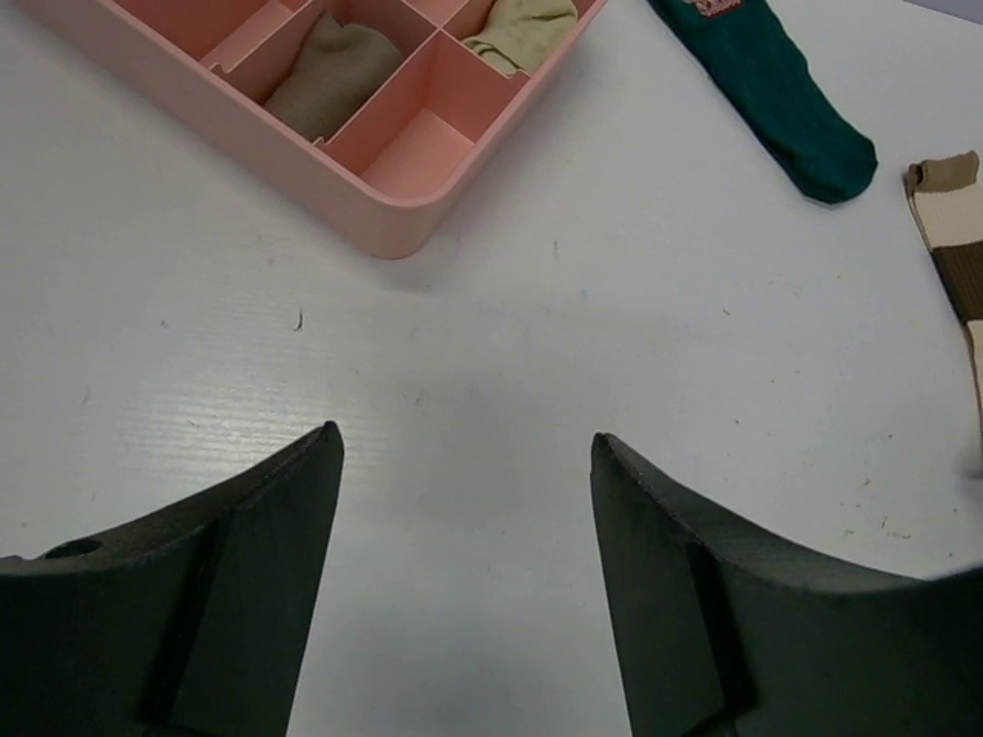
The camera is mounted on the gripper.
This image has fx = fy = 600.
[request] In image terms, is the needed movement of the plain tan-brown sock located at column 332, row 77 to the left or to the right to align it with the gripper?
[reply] right
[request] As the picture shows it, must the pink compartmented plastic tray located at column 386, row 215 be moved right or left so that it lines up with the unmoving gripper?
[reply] right
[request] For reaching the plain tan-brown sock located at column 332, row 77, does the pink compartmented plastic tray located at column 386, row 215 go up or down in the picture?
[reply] up
